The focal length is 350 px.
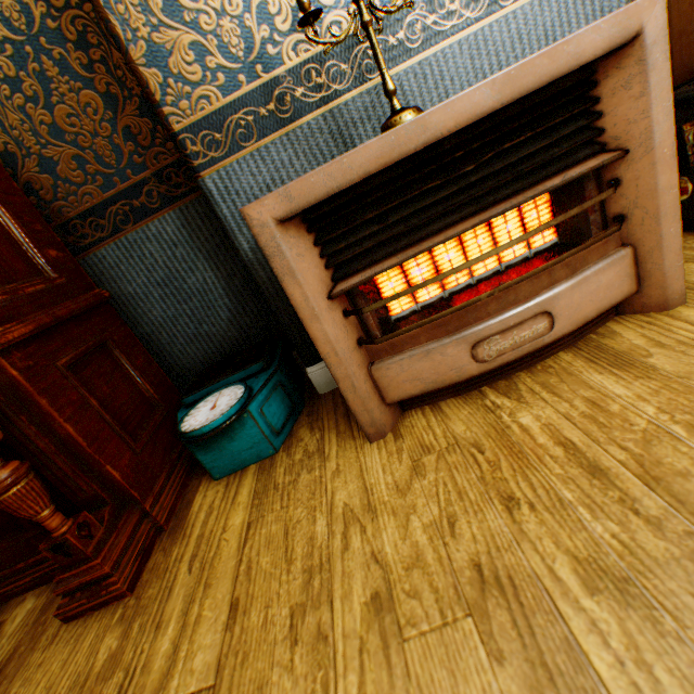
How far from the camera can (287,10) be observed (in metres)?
1.22

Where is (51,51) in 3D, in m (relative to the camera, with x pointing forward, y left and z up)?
(1.46, 1.24, 1.24)

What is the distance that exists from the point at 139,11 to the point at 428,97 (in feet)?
3.47

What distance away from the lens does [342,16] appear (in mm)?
1239

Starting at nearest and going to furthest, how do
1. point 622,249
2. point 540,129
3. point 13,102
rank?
point 540,129, point 622,249, point 13,102

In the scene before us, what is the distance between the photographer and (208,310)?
1.92 metres

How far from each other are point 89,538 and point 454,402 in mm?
1376

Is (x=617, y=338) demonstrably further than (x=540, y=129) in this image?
Yes

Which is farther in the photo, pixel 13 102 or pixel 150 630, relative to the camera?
pixel 13 102

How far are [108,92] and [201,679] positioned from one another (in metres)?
2.15

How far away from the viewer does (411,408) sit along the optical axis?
4.47ft

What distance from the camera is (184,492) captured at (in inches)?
61.9

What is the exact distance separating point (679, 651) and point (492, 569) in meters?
0.30

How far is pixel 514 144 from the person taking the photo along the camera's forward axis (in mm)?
1072

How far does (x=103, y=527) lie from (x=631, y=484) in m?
1.65

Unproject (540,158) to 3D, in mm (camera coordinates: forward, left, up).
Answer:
(1057, -589, 573)

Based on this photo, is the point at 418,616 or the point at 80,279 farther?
the point at 80,279

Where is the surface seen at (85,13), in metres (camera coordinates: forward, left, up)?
(1.42, 1.07, 1.37)

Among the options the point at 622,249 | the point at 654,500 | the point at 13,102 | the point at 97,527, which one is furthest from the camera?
the point at 13,102

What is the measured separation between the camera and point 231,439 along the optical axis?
57.9 inches

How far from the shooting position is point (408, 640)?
2.35 feet

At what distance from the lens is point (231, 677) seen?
0.81m

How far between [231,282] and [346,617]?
1.58m
